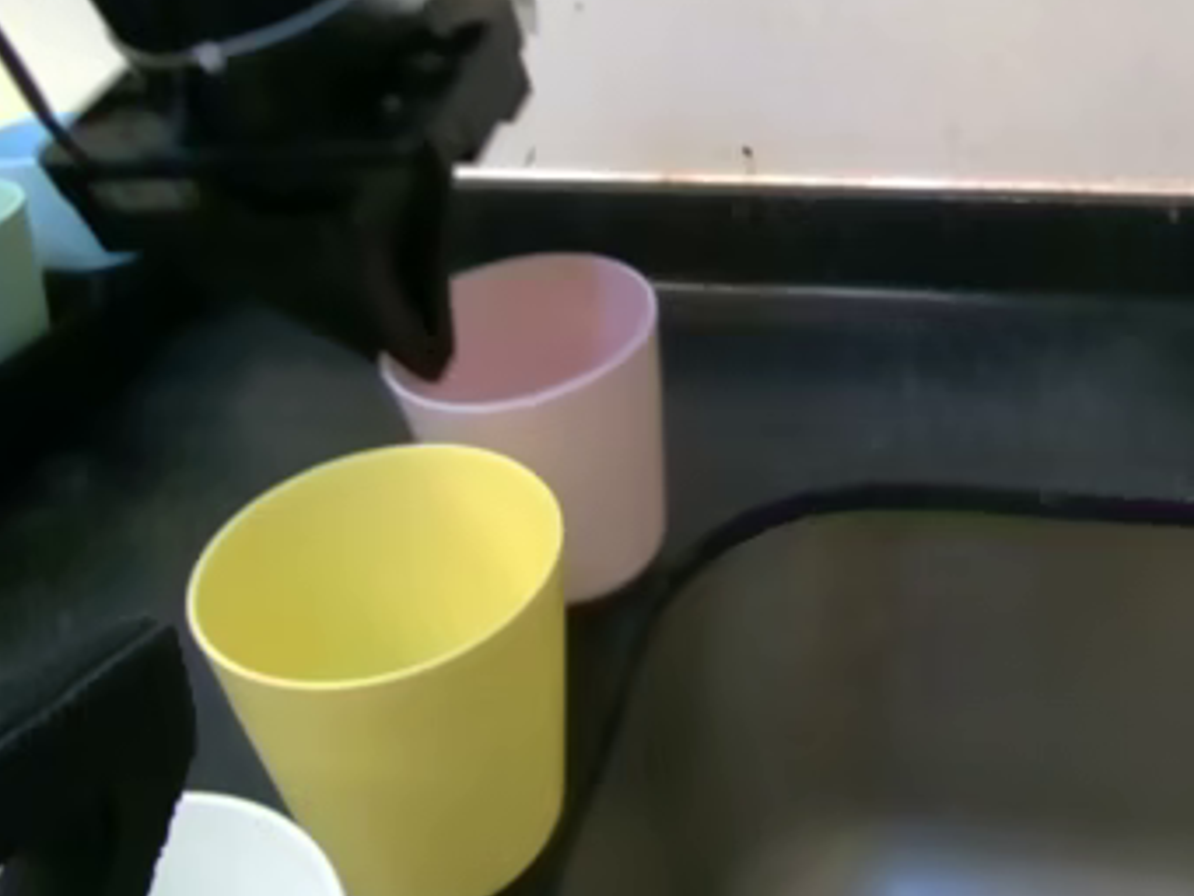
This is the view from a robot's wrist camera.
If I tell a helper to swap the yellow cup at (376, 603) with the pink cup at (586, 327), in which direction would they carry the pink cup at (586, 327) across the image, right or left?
left

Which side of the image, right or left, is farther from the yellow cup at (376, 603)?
right

